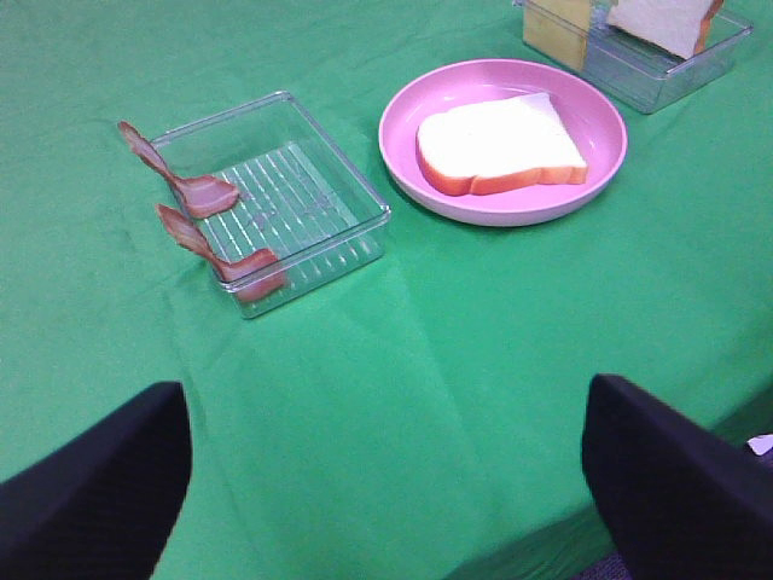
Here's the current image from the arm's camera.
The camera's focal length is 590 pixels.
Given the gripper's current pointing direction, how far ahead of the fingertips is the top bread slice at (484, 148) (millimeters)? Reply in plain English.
In the gripper's forward direction, the gap from the tips to the top bread slice at (484, 148) measures 402 mm.

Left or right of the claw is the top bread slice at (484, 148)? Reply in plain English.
From the hand's current position, the top bread slice at (484, 148) is to the right.

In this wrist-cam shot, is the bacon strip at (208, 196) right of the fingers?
No.

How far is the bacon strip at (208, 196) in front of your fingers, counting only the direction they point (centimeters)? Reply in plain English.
Along the gripper's pointing direction, the bacon strip at (208, 196) lies ahead of the fingertips by 40.4 cm.

